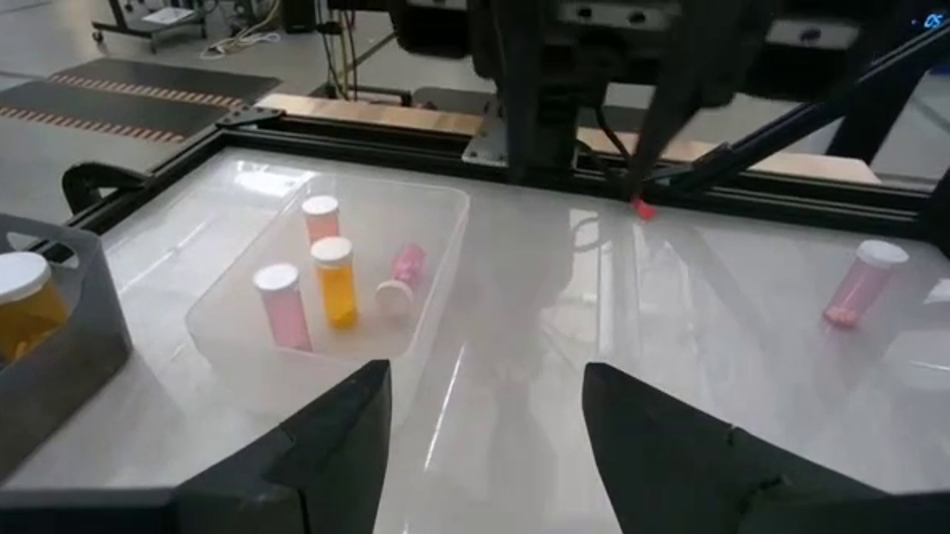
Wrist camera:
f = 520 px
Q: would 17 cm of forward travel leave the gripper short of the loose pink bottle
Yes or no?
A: Yes
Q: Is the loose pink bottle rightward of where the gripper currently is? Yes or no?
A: Yes
